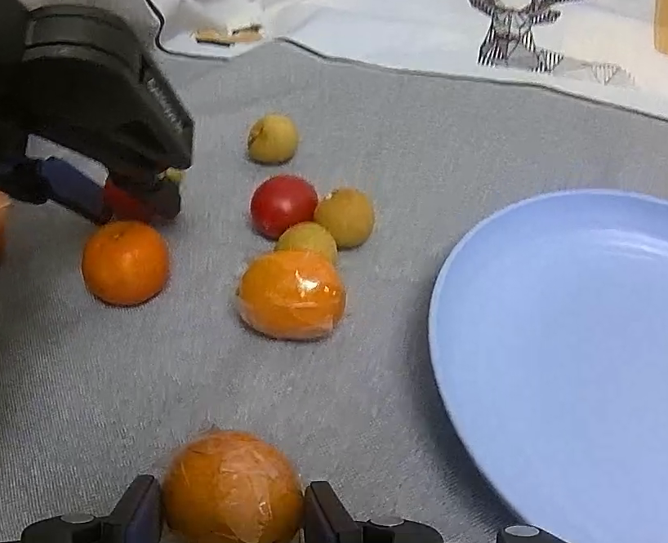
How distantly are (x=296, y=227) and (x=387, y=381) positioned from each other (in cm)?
8.0

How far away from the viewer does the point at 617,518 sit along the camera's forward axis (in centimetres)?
17.7

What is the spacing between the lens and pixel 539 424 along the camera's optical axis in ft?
0.678

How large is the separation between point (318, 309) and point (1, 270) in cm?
17.1

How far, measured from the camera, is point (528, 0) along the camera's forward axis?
0.483m

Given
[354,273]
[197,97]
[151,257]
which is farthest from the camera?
[197,97]

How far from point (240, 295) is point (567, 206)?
158 mm

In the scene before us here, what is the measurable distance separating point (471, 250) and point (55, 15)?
18.0 centimetres

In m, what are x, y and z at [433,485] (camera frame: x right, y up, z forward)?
(0.034, -0.070, 0.193)

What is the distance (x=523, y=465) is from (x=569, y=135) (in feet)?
0.776

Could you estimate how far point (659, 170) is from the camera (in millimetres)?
331

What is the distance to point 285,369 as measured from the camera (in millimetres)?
232

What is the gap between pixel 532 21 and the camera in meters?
0.475

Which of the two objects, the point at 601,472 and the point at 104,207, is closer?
the point at 601,472

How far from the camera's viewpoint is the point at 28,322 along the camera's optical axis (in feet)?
0.825

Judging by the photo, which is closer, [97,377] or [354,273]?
[97,377]

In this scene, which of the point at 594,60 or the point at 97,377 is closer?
the point at 97,377

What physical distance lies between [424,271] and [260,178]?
108 millimetres

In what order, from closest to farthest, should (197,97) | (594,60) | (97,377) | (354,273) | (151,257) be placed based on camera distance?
(97,377)
(151,257)
(354,273)
(197,97)
(594,60)

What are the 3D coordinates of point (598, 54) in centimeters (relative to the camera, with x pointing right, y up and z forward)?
(21.9, 18.0, 44.6)

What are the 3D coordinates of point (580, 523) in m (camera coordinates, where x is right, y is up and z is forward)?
(0.083, -0.078, 0.176)

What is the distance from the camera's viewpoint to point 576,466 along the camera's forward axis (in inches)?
7.58

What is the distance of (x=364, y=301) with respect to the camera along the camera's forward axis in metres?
0.260
